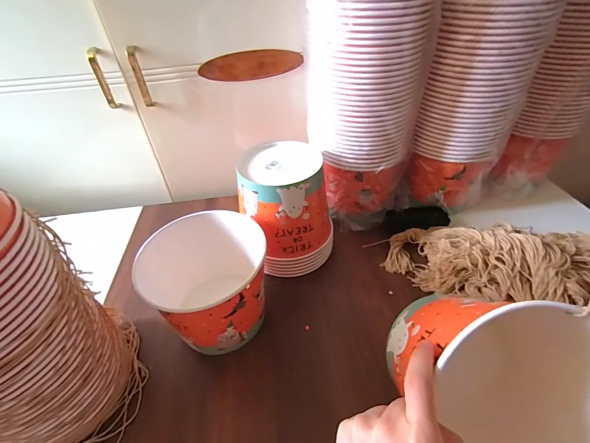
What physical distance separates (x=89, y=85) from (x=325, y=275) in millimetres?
570

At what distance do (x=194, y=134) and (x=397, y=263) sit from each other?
54.3 cm

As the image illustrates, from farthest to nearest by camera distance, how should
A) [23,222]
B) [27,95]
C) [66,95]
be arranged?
1. [66,95]
2. [27,95]
3. [23,222]

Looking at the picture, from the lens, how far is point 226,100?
0.754 meters

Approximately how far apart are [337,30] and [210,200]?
1.499 ft

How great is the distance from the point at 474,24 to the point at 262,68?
35.2 centimetres

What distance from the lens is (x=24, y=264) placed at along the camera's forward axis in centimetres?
28.3

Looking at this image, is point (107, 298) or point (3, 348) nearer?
point (3, 348)

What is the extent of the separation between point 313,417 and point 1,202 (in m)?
0.384

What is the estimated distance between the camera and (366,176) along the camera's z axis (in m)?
0.531

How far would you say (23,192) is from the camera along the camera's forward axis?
525mm

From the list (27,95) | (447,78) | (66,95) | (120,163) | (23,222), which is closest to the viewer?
(23,222)

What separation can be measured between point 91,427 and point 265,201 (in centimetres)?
34.0

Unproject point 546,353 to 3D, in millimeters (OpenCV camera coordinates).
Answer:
(255, 133, 315)

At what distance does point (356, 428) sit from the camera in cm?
21.5

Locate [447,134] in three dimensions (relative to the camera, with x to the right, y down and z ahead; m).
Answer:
(0.245, -0.140, 0.502)

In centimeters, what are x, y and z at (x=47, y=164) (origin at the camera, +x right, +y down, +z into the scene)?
(-44.2, -10.2, 55.5)

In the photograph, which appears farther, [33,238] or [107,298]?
[107,298]

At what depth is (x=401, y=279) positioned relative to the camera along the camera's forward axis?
0.509 meters

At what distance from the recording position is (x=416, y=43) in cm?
40.4

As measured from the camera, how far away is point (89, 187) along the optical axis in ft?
2.084

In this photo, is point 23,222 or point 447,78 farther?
point 447,78

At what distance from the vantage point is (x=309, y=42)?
1.480 feet
